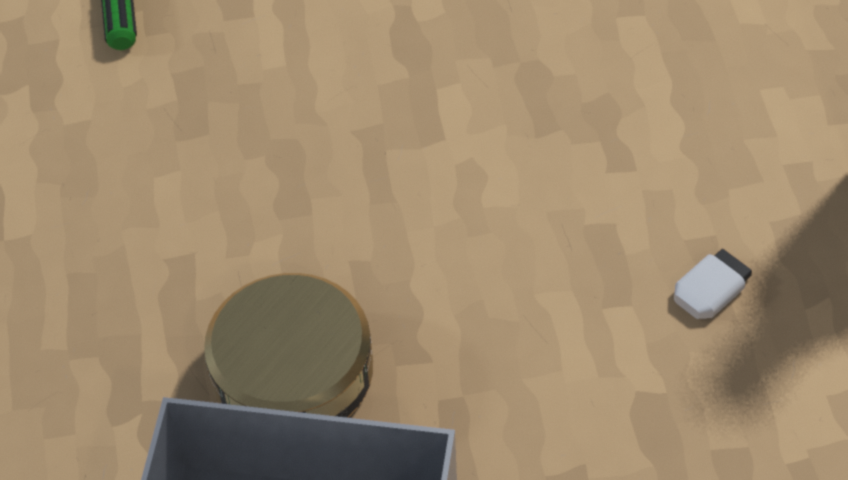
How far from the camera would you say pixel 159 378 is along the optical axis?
0.971 m

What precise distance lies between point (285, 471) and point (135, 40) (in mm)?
312

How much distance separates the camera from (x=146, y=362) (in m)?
0.977

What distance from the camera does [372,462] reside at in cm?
90.3

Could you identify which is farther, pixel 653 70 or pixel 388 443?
pixel 653 70

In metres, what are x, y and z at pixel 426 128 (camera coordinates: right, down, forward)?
(0.001, -0.064, 1.064)

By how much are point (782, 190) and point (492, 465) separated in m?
0.237

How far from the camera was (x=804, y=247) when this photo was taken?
1.006 metres

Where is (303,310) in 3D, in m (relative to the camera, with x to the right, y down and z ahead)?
(-0.062, 0.036, 0.951)

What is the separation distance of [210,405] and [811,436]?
304 millimetres

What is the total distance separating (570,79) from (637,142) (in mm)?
60

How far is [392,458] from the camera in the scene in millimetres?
896

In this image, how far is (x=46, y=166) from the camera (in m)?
1.057

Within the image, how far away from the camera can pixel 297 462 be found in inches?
35.99

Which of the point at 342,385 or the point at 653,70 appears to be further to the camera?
the point at 653,70

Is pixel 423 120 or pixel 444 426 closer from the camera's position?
pixel 444 426

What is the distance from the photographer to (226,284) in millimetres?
1005
